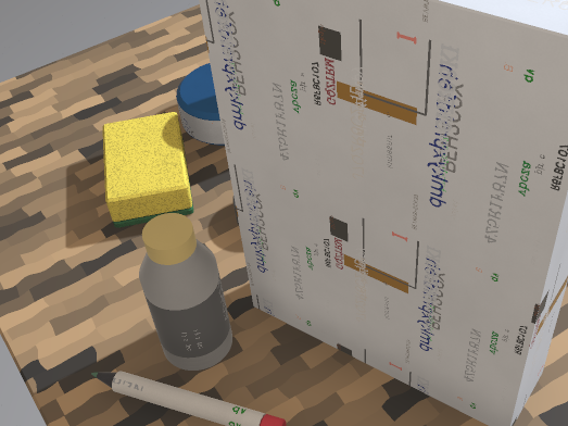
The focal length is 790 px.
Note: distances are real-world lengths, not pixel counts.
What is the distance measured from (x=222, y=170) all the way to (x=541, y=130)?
0.38 meters

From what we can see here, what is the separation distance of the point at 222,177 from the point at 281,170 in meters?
0.23

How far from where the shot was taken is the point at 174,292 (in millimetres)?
471

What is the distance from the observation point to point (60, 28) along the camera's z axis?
8.727 feet

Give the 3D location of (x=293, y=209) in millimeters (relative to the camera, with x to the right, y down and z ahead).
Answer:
(6, -2, 455)

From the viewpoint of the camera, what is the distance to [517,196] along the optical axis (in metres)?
0.35

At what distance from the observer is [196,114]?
66.9cm

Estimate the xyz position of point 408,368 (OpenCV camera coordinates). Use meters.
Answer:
(0.078, 0.097, 0.490)

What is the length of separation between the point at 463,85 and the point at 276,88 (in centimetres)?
10.5

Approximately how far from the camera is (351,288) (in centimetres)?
47.1

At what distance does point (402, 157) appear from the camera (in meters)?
0.38

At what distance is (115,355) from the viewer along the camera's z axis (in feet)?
1.77

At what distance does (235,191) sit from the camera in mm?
479

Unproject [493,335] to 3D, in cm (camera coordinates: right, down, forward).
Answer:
(11.2, 6.5, 41.9)

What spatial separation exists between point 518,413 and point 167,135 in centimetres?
35.1

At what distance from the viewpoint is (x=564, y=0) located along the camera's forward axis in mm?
302
